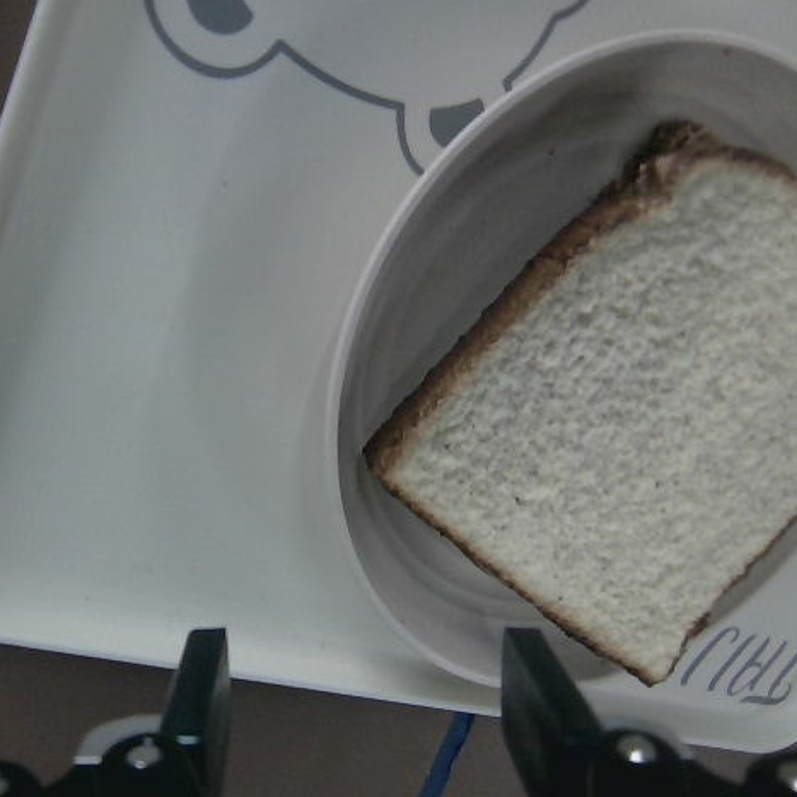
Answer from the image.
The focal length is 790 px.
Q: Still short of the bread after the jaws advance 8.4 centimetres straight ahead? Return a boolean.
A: False
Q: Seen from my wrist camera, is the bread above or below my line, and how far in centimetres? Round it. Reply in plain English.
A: The gripper's vertical error to the bread, expressed in its own frame, is 4 centimetres up.
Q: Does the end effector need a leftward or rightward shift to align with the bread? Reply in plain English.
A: The side of the gripper that the bread is on is the right.
